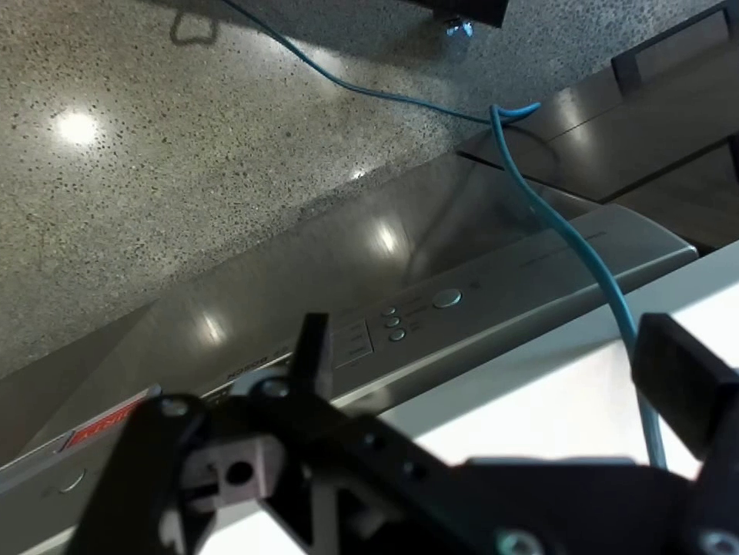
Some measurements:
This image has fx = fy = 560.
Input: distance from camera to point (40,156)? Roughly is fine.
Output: 107 centimetres
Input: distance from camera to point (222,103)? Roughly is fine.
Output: 106 centimetres
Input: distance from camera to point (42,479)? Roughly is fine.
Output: 44 centimetres
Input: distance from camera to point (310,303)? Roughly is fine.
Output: 59 centimetres
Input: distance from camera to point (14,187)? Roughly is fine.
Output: 108 centimetres
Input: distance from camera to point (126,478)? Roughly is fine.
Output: 9 centimetres
